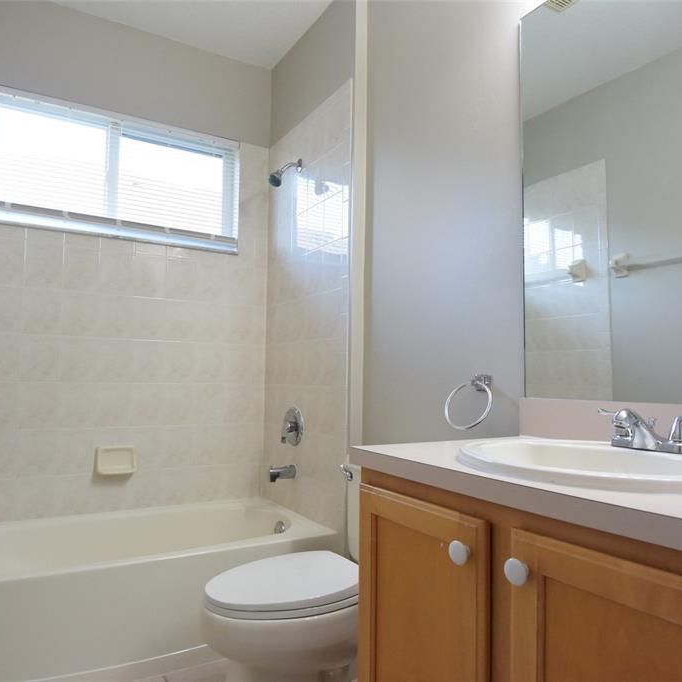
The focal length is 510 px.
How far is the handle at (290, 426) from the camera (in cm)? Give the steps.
Endpoints: (297, 407), (290, 445)
True span ~ 18.0 cm
Apparent span = sqrt((297 - 290)**2 + (445 - 407)**2) = 39 px
Distance = focal length * true span / apparent span = 510 * 18.0 / 39 = 235.4 cm
